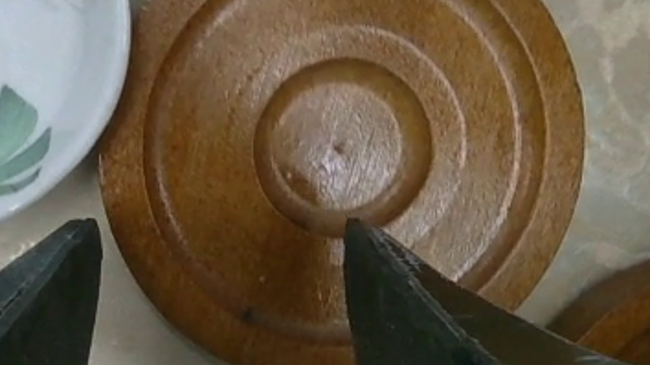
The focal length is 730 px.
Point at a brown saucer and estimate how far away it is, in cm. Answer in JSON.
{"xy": [346, 61], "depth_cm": 16.6}
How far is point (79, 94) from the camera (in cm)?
16.2
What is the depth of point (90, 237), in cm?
14.2
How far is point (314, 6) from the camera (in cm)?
16.3
